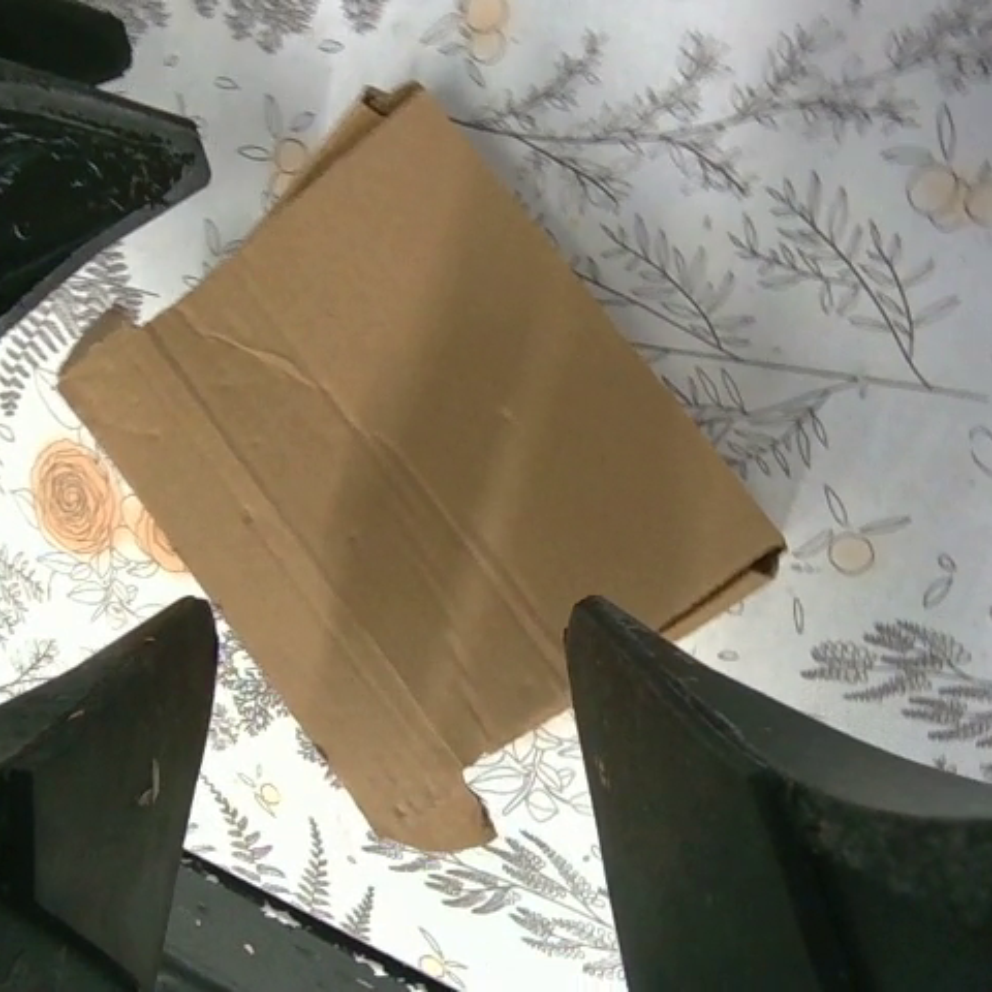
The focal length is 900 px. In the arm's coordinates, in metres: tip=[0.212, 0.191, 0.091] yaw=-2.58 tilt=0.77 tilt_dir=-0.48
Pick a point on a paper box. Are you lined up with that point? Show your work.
Paper box: pixel (422, 435)
Going straight down, the gripper lands at: (491, 544)
Offset right in the picture ≈ -0.017 m
Offset up in the picture ≈ 0.022 m
Picture right, in the arm's axes = (cos(yaw), sin(yaw)) = (cos(-2.58), sin(-2.58)) = (-0.846, -0.533)
Picture up, in the arm's axes = (-sin(yaw), cos(yaw)) = (0.533, -0.846)
Move = offset right · picture right + offset up · picture up = -0.017 · (-0.846, -0.533) + 0.022 · (0.533, -0.846) = (0.026, -0.010) m
Target = tip + move = (0.212, 0.191) + (0.026, -0.010) = (0.238, 0.181) m
Distance to move = √(0.026² + (-0.010)²) = 0.028 m
Lined up (within 0.02 m)? 0.028 ≥ 0.02, so no
